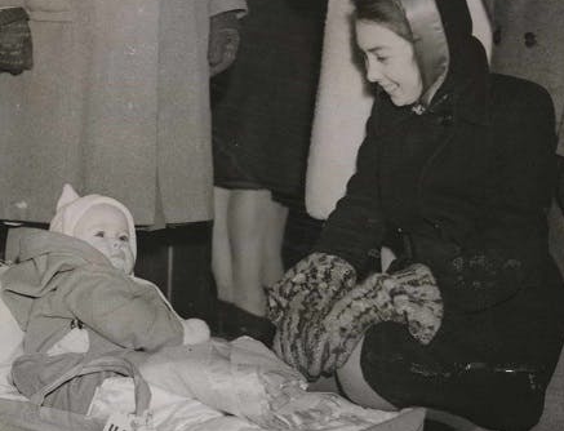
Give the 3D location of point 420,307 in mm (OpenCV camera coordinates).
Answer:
(314, 210, 2833)

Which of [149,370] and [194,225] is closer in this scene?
[149,370]

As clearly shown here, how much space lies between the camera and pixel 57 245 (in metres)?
2.96

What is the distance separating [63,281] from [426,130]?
3.03 ft

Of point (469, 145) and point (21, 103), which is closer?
point (469, 145)

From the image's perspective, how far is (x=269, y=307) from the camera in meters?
2.99

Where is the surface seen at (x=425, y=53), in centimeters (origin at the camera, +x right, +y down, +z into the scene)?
(33, -37, 286)

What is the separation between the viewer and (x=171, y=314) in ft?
9.99

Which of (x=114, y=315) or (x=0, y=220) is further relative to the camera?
(x=0, y=220)

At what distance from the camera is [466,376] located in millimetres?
2872

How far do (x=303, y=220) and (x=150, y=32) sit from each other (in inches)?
34.8

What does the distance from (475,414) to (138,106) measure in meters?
1.27

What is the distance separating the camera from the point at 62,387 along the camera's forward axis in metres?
2.81

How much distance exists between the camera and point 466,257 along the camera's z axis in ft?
9.31

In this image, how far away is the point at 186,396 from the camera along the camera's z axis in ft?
9.05

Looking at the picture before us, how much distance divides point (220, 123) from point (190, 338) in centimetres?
114

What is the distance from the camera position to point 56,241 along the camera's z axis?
117 inches

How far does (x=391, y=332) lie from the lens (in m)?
2.87

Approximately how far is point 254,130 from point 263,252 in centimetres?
40

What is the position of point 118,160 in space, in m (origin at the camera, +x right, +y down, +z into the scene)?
(-0.46, -0.15, 3.49)

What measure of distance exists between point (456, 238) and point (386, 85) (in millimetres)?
391
